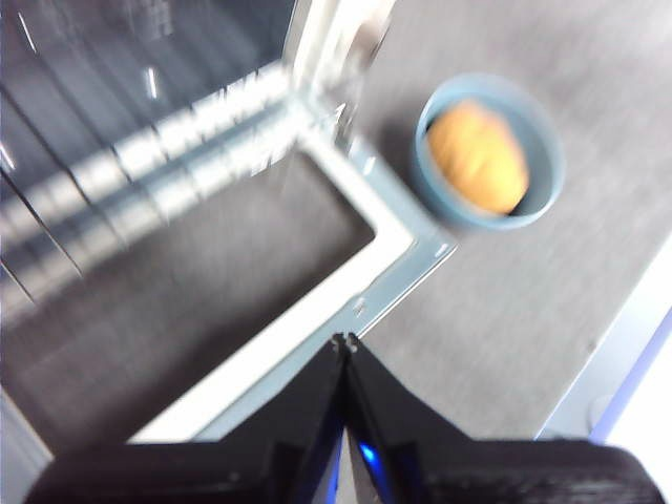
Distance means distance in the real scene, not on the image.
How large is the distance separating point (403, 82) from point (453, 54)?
6.8 centimetres

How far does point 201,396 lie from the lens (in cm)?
26.0

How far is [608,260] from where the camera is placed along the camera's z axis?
0.431m

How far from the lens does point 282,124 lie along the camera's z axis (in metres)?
0.338

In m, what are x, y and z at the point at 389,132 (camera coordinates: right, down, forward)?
(0.038, -0.102, 0.406)

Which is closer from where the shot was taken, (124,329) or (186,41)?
(124,329)

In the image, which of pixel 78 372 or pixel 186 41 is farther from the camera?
pixel 186 41

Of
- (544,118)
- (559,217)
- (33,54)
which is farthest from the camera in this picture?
(544,118)

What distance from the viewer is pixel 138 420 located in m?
0.283

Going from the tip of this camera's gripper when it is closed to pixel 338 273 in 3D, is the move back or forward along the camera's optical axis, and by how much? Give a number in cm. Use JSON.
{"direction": "forward", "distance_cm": 18.4}

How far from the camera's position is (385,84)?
42.2cm

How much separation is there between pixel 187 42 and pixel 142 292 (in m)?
0.176

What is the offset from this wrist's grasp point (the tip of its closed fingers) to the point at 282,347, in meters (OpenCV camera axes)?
(-0.037, 0.026, 0.158)

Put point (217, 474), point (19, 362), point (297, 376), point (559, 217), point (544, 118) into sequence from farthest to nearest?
point (544, 118)
point (559, 217)
point (19, 362)
point (297, 376)
point (217, 474)

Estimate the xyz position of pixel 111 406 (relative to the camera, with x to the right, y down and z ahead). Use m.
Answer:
(-0.136, 0.091, 0.281)

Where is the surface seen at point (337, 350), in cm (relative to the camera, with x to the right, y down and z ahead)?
(-0.2, 2.4, 11.6)

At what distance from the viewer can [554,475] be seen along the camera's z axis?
52mm

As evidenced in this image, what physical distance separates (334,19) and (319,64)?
0.143 ft

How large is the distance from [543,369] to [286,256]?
0.716 ft

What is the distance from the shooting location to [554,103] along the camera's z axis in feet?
1.563

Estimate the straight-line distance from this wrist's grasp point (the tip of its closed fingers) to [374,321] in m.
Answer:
0.178

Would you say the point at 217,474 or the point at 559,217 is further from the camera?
the point at 559,217

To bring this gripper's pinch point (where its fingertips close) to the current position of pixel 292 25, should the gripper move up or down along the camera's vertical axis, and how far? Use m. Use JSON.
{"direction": "up", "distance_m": 0.161}

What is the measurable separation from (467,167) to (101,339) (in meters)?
0.283

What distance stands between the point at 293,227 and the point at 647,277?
0.329m

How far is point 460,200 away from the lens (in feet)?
1.235

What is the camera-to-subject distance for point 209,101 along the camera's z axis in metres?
0.286
